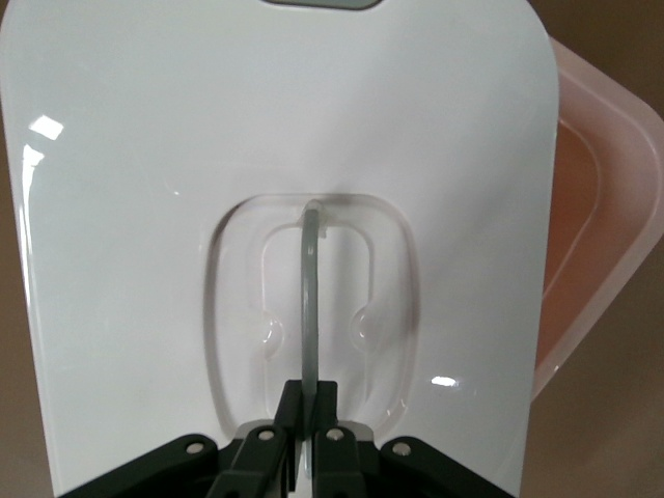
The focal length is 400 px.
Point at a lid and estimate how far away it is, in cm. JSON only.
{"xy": [135, 208], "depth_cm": 15.9}
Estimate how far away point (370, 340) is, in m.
0.190
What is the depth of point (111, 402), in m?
0.173
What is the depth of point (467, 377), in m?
0.198
